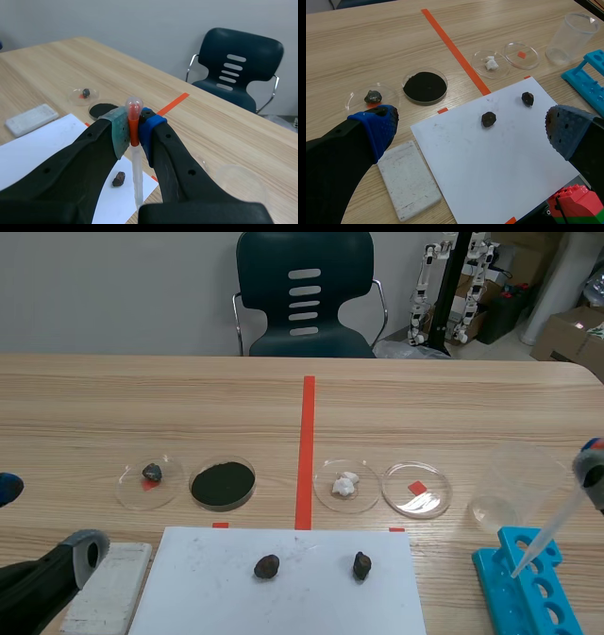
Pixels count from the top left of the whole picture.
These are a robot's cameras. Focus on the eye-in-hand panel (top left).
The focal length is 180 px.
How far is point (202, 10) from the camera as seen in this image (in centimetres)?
104.1

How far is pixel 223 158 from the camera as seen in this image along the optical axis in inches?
16.67

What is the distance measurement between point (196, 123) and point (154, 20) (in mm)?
830

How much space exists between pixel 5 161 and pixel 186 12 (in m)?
1.092

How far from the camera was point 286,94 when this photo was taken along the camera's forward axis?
54.95 inches

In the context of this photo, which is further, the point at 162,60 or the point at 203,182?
the point at 162,60

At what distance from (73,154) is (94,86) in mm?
556

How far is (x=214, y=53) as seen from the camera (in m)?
1.097

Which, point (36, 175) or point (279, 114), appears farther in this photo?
point (279, 114)

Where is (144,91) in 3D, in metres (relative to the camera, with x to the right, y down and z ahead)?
(-0.022, -0.065, 0.605)

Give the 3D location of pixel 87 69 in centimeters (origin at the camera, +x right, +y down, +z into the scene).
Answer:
(-24.0, -15.8, 68.1)

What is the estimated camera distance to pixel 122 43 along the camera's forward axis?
3.909 ft

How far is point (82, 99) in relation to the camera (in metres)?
0.538

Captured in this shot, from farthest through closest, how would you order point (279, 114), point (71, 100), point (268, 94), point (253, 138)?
point (279, 114)
point (268, 94)
point (71, 100)
point (253, 138)

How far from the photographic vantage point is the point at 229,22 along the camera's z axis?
3.520 ft

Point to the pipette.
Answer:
(136, 182)

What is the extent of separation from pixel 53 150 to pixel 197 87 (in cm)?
48.8

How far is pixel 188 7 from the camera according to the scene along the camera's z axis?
3.407ft
